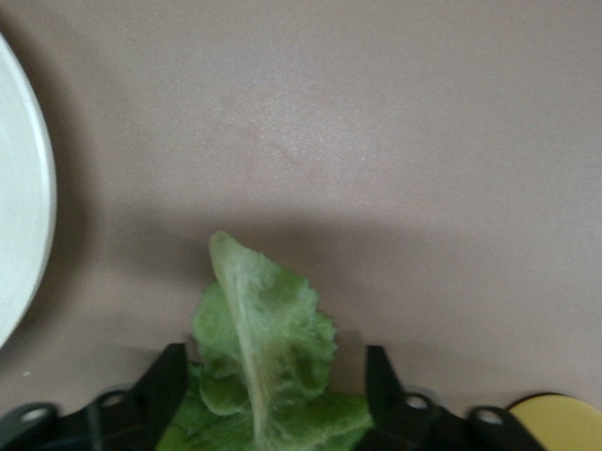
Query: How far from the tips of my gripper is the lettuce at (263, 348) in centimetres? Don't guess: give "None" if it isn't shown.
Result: 2.2 cm
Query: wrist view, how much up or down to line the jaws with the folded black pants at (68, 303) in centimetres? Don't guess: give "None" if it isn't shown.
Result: None
